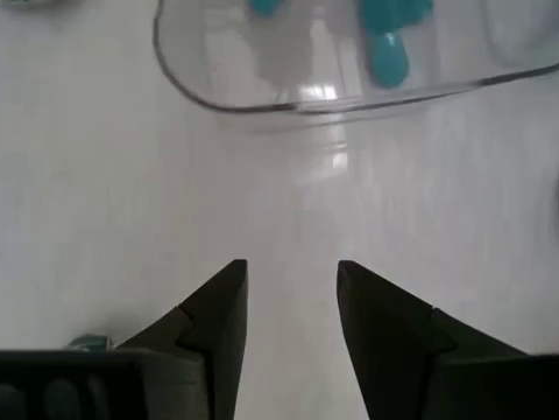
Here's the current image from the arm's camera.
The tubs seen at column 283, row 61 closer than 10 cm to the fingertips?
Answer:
nope
